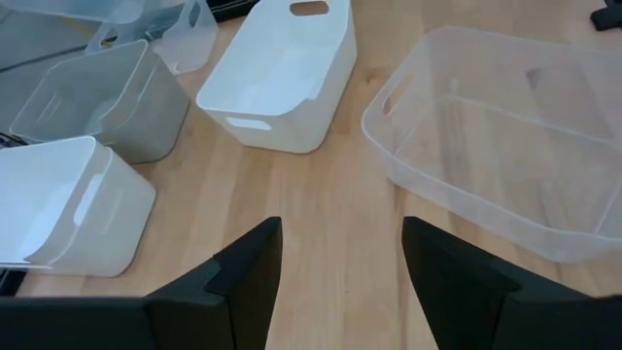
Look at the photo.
Horizontal move in the image needed to bring the grey bin at (126, 93) to the white basket at (493, 121): right.
Gripper direction (vertical, image) to get away from the grey bin at (126, 93): down.
